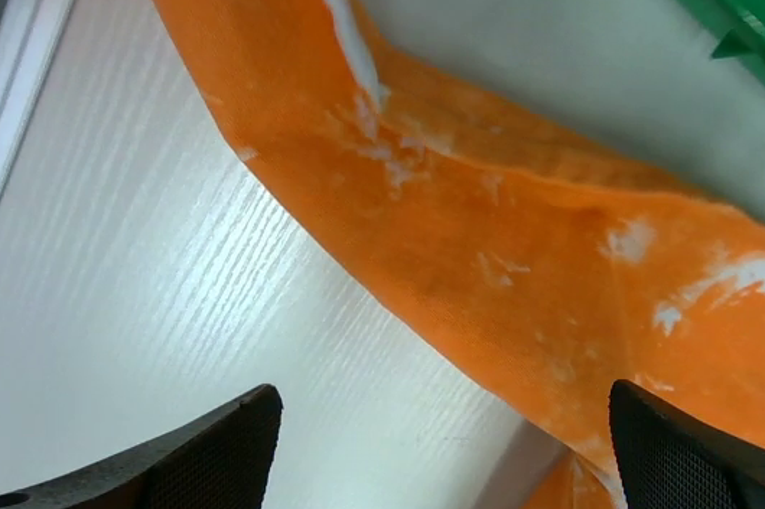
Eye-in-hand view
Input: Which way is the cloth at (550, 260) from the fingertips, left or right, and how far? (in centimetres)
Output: Roughly 4.7 cm to the right for the cloth at (550, 260).
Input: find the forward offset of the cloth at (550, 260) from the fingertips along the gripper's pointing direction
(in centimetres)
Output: Looks like 9.4 cm.
